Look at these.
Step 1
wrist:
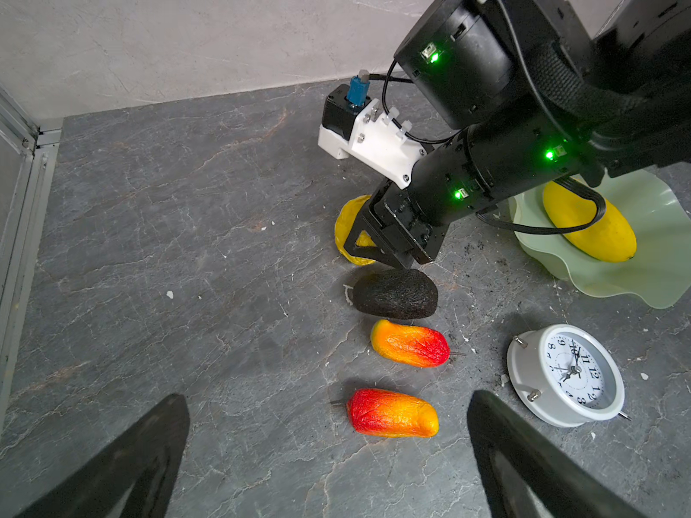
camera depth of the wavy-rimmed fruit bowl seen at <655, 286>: 0.34 m.
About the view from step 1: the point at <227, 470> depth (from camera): 0.26 m.
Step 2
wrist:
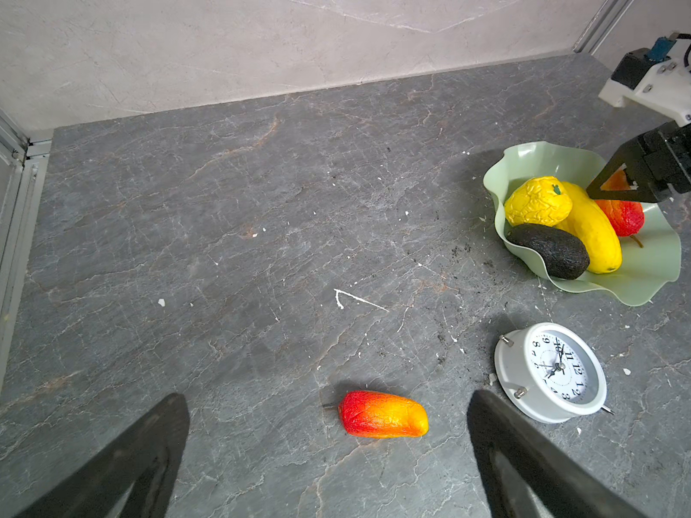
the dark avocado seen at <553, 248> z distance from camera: 0.37 m.
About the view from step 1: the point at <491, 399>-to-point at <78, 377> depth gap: 0.19 m.
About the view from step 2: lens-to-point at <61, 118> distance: 0.43 m.
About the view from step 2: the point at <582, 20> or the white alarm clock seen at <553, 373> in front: The white alarm clock seen at <553, 373>.
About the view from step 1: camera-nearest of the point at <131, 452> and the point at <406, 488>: The point at <131, 452>.
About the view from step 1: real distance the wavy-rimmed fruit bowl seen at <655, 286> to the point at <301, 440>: 0.41 m.
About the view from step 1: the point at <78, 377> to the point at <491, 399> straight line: 0.37 m.
